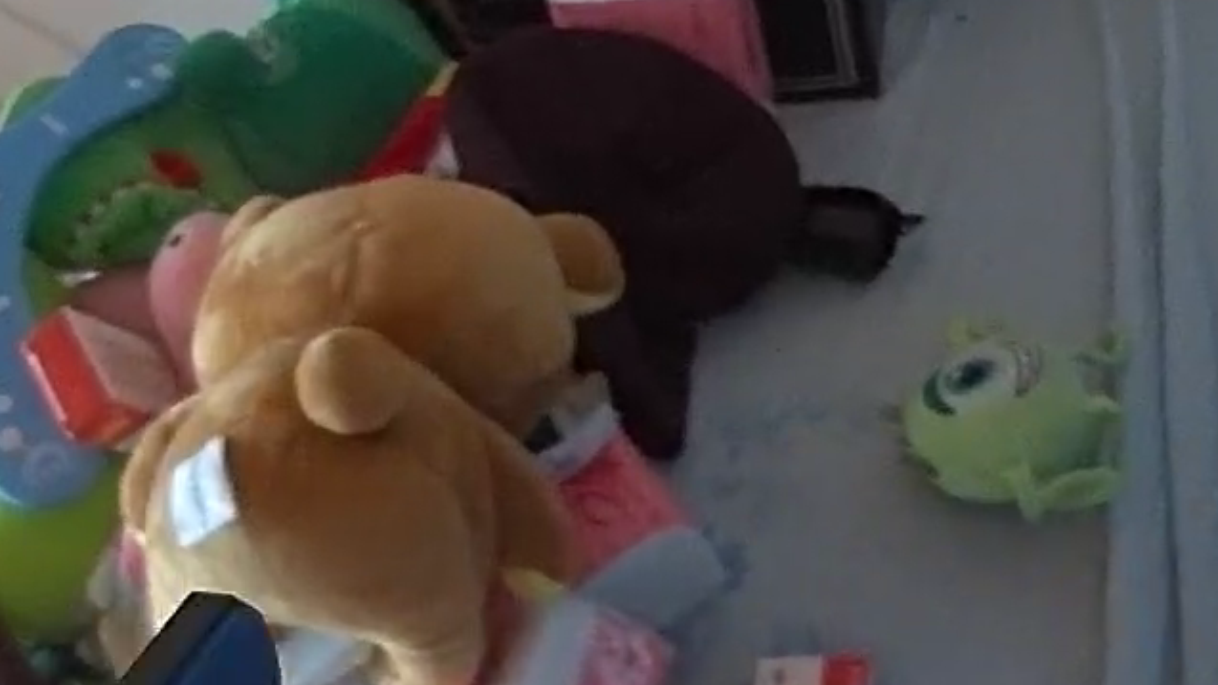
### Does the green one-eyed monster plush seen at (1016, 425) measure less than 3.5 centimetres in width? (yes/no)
No.

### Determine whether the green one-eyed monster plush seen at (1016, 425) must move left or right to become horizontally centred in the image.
Left.

